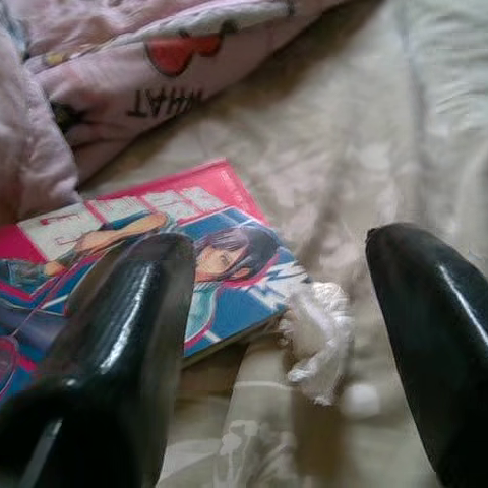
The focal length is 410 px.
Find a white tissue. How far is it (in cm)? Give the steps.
Position in the image: (317, 324)
Endpoints: (315, 283), (315, 402)
Size in pixels = 402 - 283 = 119 px
True size ≈ 6.9 cm
Distance = focal length * true size / size in pixels = 410 * 6.9 / 119 = 23.8 cm
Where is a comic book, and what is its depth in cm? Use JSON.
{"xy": [16, 277], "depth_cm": 26.5}
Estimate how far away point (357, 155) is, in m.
0.338
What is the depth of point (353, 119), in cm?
36.5
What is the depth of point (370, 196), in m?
0.309
